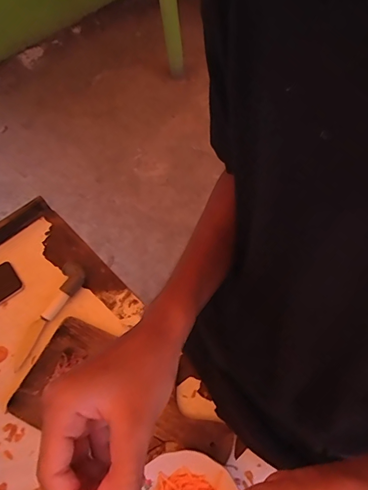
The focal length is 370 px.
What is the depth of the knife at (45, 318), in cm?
66.6
